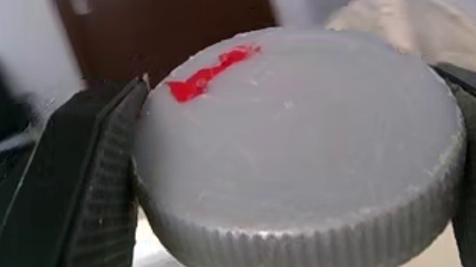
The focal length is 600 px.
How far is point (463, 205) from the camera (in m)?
0.089
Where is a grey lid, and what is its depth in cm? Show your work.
Pixel: (305, 165)
Edges: (136, 154), (462, 167)
Apparent span = sqrt((462 - 136)^2 + (167 - 154)^2) = 326 px
Actual span ≈ 4.6 cm
Depth = focal length * actual span / apparent span = 600 * 4.6 / 326 = 8.5 cm
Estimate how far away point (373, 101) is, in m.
0.091
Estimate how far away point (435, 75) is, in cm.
9.4
